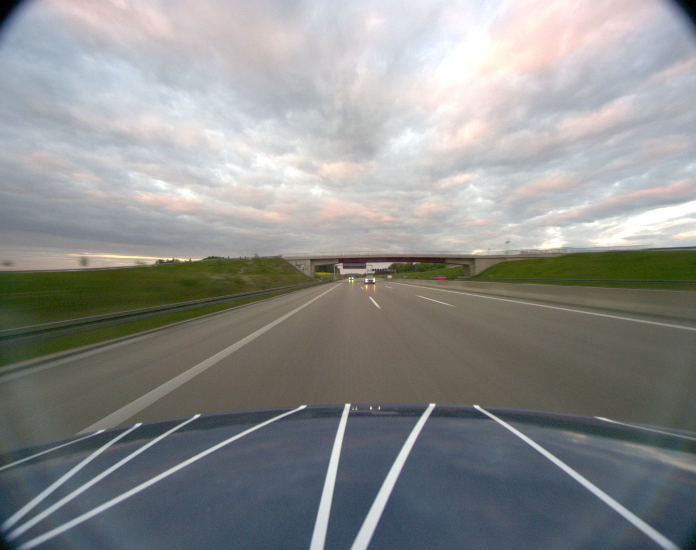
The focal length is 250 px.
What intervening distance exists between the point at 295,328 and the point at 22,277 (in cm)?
896

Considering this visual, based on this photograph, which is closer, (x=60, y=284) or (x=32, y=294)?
(x=32, y=294)

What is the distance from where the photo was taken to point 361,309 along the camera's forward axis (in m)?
12.2

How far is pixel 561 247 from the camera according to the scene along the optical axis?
4682 cm

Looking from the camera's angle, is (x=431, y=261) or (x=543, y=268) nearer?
(x=543, y=268)

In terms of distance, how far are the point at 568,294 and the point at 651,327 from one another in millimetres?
4570

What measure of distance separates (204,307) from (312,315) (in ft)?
14.3

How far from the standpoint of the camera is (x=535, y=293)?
1334cm

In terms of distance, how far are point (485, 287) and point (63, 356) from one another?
2085cm

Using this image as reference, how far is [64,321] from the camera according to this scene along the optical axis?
7.74 metres

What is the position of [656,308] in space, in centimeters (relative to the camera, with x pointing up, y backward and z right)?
(-108, -792, 978)

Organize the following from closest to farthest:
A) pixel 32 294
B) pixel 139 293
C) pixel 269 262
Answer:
pixel 32 294 → pixel 139 293 → pixel 269 262

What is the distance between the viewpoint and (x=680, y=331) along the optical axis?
6514 millimetres

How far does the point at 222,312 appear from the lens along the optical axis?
470 inches

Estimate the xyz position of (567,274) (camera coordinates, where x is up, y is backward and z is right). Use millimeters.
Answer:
(128, -38425, 33649)

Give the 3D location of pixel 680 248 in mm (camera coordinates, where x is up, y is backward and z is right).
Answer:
(3513, -33179, 43949)

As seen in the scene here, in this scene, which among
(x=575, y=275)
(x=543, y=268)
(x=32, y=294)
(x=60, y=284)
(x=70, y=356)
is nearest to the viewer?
(x=70, y=356)

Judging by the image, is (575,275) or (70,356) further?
(575,275)

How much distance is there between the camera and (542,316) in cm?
912

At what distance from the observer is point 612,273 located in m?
31.8

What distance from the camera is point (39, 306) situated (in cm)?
748

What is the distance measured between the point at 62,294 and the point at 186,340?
548 centimetres

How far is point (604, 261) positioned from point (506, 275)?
17.5 metres
